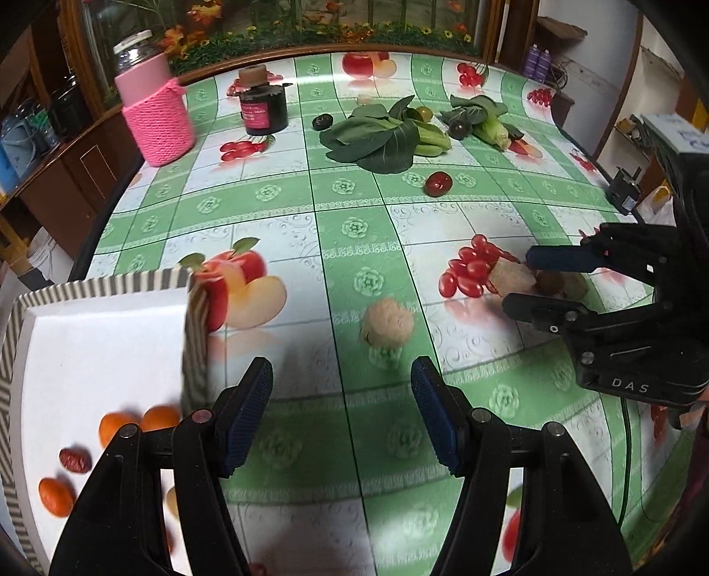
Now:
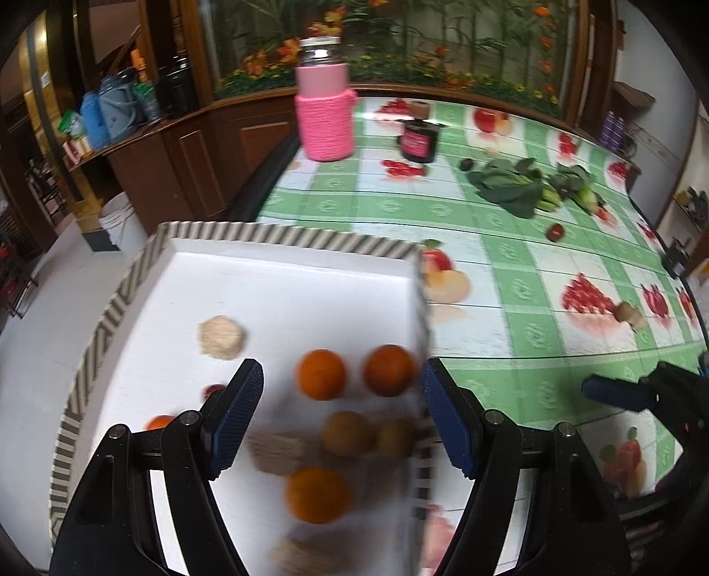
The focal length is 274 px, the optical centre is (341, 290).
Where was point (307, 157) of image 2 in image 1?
[149, 165]
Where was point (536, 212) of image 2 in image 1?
[416, 160]
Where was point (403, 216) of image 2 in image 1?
[220, 214]
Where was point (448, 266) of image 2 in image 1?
[259, 273]
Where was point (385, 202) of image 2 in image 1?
[206, 201]
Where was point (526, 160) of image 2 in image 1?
[404, 99]
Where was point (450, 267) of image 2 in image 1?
[262, 273]
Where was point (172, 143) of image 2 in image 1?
[74, 164]
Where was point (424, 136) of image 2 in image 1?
[262, 104]
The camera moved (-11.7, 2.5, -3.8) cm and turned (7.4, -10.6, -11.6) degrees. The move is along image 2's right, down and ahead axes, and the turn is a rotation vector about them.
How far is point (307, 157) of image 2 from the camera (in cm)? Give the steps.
Same point in image 1: (149, 165)
Lens distortion: too large to triangulate
Estimated depth: about 37.7 cm
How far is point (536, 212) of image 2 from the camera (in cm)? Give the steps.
Same point in image 1: (416, 160)
Lens distortion: too large to triangulate
Estimated depth: about 28.8 cm
